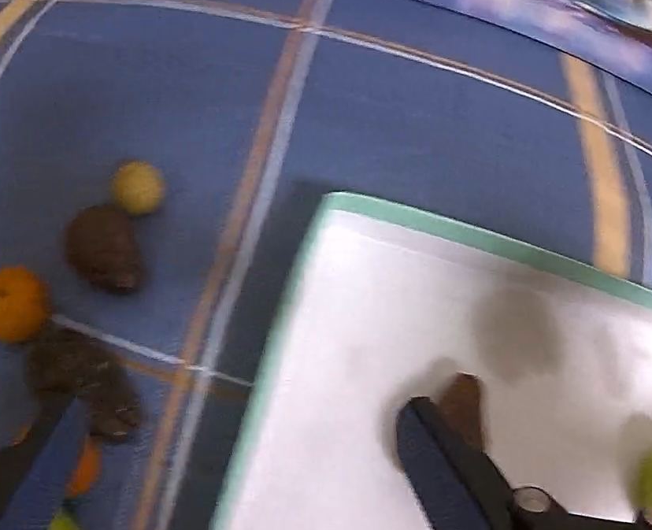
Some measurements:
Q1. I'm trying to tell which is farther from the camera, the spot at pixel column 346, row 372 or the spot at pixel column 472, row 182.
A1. The spot at pixel column 472, row 182.

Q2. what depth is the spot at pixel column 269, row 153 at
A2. About 9.8 inches.

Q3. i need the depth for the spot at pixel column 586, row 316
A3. About 9.4 inches.

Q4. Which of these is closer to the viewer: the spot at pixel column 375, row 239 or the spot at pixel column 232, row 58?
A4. The spot at pixel column 375, row 239.

